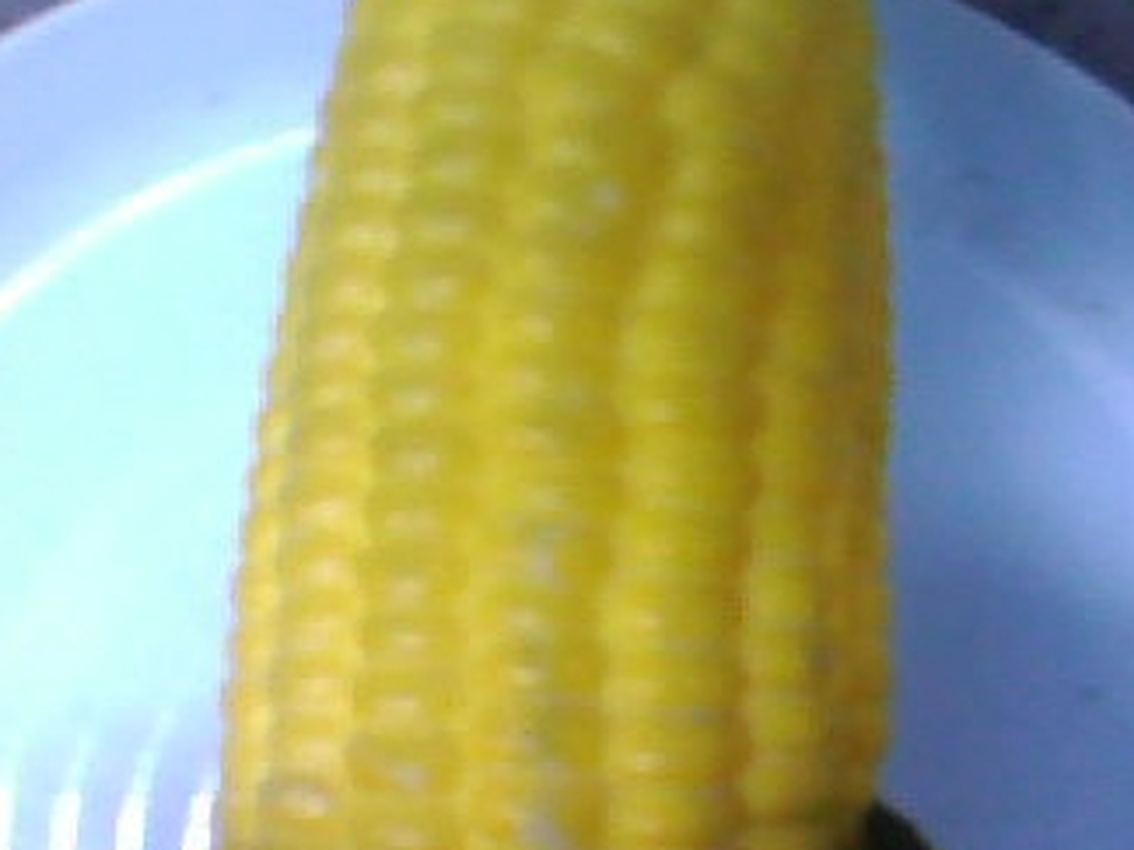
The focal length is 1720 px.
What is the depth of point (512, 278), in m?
0.099
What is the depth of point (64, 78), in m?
0.163
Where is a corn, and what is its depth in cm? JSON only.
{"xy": [561, 680], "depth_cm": 9.4}
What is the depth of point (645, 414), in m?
0.098
